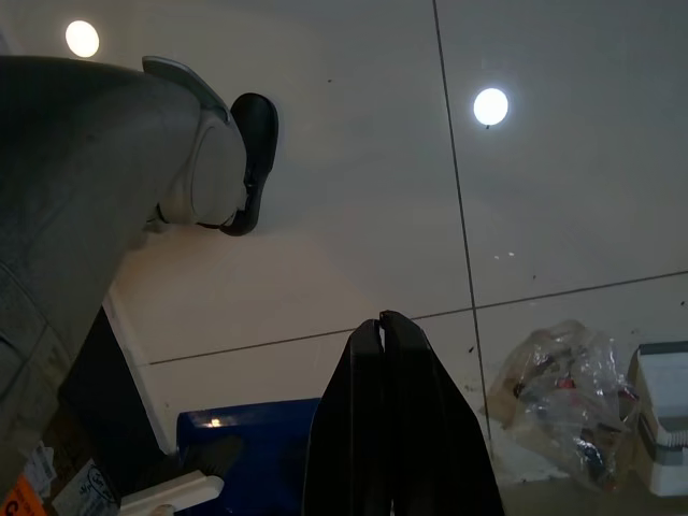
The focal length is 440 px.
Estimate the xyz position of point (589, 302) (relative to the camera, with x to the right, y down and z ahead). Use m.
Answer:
(0.376, 0.077, 0.663)

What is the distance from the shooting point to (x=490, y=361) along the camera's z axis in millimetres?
697

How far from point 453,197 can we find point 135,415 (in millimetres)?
637

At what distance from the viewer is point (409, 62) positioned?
59.9 centimetres

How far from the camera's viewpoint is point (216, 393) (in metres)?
0.733

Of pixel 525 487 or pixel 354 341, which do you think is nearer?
pixel 354 341

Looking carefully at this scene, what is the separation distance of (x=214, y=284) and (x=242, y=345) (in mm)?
111

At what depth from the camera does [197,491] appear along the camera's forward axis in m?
0.653

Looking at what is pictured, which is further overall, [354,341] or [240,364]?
[240,364]

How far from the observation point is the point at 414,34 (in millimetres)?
590

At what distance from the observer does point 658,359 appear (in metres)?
0.654

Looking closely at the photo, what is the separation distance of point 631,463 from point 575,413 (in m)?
0.115

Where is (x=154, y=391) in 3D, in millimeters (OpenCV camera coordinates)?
(-322, 237, 735)

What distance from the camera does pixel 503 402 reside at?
70.6cm

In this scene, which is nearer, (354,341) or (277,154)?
(354,341)

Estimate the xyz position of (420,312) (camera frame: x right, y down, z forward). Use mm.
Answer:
(120, 95, 685)

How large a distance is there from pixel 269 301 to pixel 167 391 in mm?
246

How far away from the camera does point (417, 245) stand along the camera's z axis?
0.660 metres

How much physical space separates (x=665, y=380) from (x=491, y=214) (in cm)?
35.4

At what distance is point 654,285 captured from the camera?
65.3 cm

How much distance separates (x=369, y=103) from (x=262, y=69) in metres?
0.155
